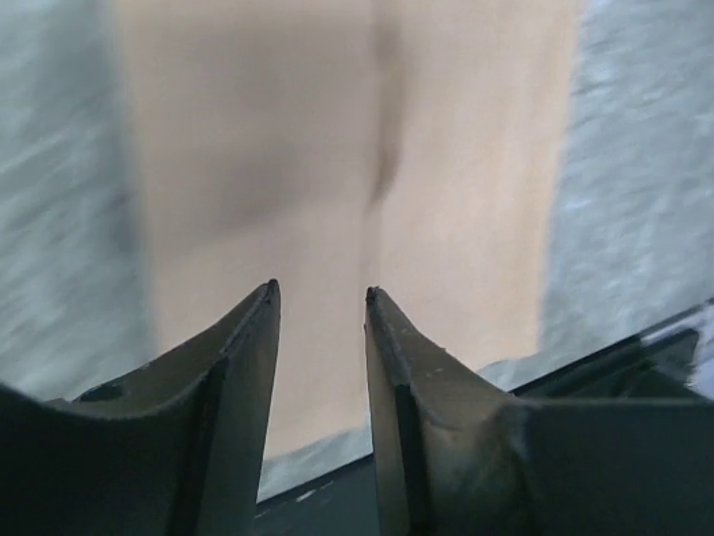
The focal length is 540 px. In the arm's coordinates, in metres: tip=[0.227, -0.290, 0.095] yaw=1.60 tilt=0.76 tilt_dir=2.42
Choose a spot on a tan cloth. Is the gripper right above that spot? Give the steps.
Tan cloth: at (346, 72)
Where the gripper would land: (219, 218)
Gap right in the image ≈ 0.058 m
Gap up in the image ≈ 0.054 m
Image right, in the arm's axes = (cos(yaw), sin(yaw)) = (cos(1.60), sin(1.60)) = (-0.029, 1.000)
Image up, in the arm's axes = (-sin(yaw), cos(yaw)) = (-1.000, -0.029)
Move = gap right * image right + gap up * image up = 0.058 * (-0.029, 1.000) + 0.054 * (-1.000, -0.029) = (-0.056, 0.056) m
Target = tip + move = (0.227, -0.290) + (-0.056, 0.056) = (0.171, -0.234) m
Length of the move = sqrt((-0.056)^2 + 0.056^2) = 0.079 m
Lined up (within 0.02 m)? 0.079 >= 0.02, so no
